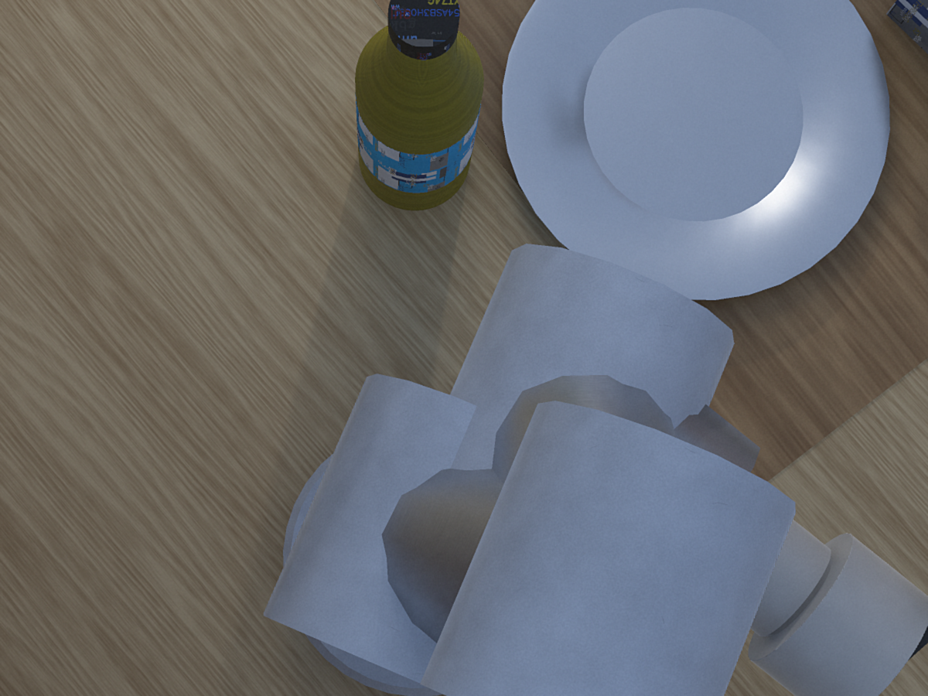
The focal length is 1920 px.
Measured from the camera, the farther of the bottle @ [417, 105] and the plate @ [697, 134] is the plate.
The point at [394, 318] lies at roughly 101.2 cm from the camera.
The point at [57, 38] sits 102.9 cm from the camera.
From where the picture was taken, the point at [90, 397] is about 99.9 cm away.
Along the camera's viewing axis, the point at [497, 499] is 71.6 cm out.
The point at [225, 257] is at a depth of 101.4 cm.
